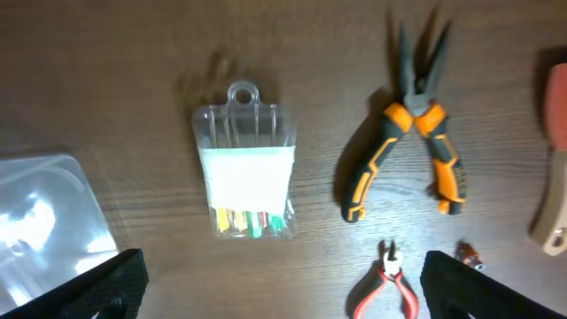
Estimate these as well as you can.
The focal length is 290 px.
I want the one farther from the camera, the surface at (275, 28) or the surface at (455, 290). Depth comparison of the surface at (275, 28) and the surface at (455, 290): the farther is the surface at (275, 28).
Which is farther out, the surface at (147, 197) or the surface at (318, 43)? Of the surface at (147, 197) and the surface at (318, 43), the more remote from the camera is the surface at (147, 197).
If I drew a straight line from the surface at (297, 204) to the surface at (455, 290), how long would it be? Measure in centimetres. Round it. The 3D distance between the surface at (297, 204) and the surface at (455, 290) comes to 18 cm.
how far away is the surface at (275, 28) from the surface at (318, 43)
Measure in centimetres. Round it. The distance of the surface at (318, 43) from the surface at (275, 28) is about 3 cm.
